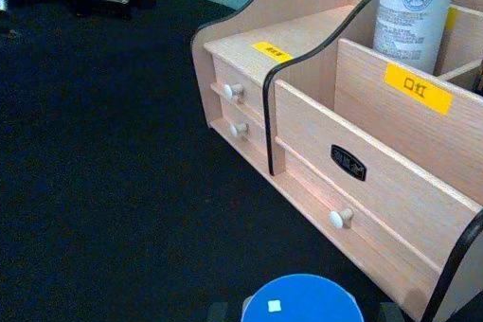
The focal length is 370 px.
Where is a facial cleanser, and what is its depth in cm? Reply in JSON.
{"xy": [417, 11], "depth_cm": 22.5}
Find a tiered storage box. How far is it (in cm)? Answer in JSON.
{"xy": [384, 171], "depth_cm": 19.8}
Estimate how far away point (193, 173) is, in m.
0.33
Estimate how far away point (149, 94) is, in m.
0.44
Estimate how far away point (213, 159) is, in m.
0.34
